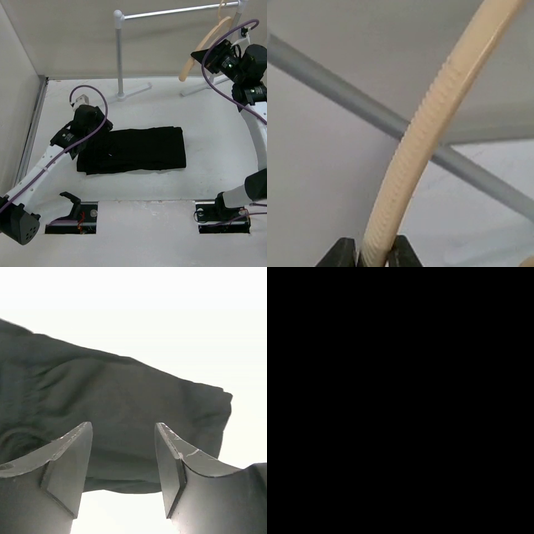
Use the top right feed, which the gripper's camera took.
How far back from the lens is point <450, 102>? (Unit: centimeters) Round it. about 12 centimeters
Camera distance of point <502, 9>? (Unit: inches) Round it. about 5 inches
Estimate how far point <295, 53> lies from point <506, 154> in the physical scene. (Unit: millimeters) about 469 millimeters
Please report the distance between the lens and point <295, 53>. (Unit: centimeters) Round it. about 39 centimeters
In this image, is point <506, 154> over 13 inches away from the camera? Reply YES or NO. YES
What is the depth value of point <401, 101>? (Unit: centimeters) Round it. about 89 centimeters
